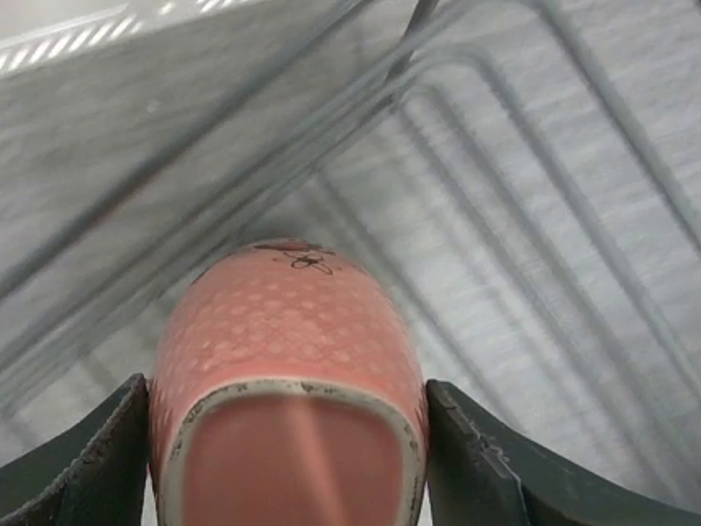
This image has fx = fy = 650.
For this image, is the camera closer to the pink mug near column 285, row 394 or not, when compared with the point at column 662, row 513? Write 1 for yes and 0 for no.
0
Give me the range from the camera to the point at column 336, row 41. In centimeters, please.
Approximately 20.8 centimeters.
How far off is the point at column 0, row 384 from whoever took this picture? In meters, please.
Approximately 0.208 meters.
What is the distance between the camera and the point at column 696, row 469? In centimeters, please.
Approximately 23.7 centimeters.
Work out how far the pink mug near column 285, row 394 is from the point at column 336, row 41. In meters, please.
Approximately 0.135 meters.
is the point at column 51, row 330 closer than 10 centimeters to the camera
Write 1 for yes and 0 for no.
0
